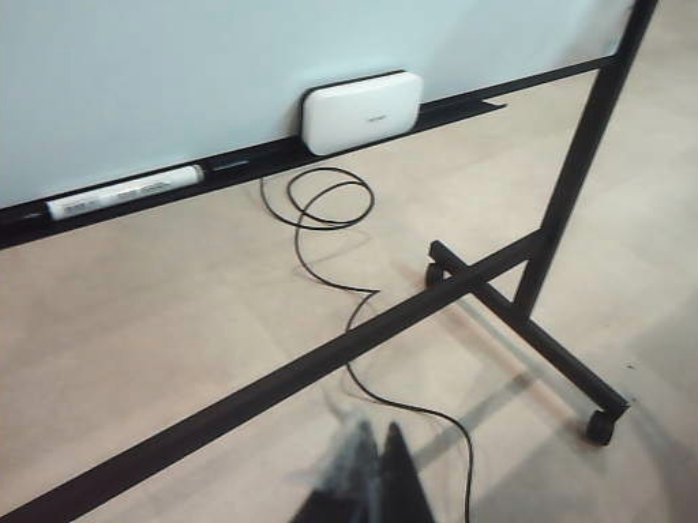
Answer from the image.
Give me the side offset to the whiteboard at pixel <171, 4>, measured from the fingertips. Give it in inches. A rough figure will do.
7 inches to the left.
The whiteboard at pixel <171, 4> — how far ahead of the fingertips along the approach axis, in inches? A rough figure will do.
About 14 inches.
